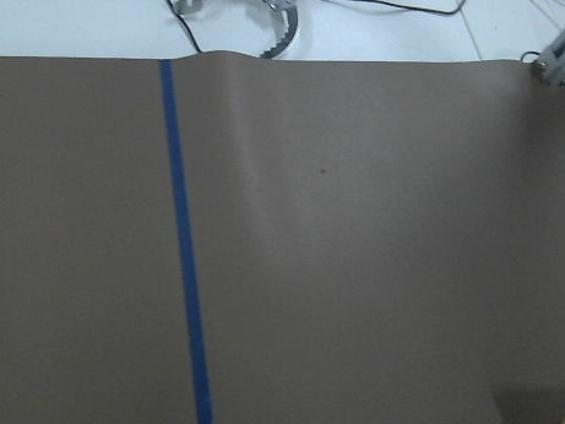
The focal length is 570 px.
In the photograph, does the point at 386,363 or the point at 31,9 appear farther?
the point at 31,9

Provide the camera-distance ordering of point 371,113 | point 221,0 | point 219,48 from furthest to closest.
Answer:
1. point 221,0
2. point 219,48
3. point 371,113

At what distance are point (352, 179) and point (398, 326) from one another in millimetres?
141

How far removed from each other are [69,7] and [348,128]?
0.33 metres

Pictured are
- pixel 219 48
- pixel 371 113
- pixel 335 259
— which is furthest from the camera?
pixel 219 48

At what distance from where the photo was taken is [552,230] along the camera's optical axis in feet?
1.73

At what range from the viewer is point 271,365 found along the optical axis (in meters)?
0.43

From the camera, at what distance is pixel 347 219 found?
1.653ft

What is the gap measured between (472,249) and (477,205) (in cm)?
4.7

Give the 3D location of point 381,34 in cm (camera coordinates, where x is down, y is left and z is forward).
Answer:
(-20.4, -11.4, 66.6)

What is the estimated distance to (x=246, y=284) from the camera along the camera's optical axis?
45.9cm

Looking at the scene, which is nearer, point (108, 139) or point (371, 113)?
point (108, 139)

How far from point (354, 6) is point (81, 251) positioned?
0.44 meters

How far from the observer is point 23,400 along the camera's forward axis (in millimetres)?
390

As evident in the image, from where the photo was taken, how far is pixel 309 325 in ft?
1.47

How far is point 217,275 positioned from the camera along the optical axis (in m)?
0.46

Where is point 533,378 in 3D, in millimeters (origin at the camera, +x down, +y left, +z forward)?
(128, -193, 454)

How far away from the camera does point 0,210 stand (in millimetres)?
459

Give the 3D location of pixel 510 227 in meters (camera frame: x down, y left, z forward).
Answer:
(0.014, -0.203, 0.524)

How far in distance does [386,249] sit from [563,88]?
293 millimetres

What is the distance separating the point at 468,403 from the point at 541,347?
82mm

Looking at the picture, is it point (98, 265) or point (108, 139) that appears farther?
point (108, 139)

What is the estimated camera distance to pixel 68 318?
423mm
